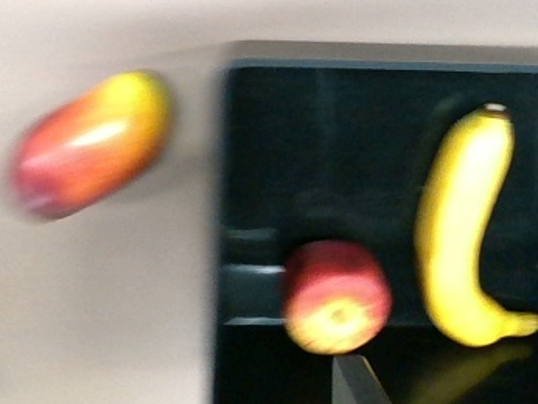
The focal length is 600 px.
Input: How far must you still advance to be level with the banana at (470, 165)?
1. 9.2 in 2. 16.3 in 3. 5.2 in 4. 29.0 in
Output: 1
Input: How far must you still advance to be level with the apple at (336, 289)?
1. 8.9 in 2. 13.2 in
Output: 1
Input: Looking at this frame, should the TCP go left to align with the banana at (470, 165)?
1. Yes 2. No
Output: 2
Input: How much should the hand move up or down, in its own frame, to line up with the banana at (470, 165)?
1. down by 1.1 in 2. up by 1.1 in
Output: 2
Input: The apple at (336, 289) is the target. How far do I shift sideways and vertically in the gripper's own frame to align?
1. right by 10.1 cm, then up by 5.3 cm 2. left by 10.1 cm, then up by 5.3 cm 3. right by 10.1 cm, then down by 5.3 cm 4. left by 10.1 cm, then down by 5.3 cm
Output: 3
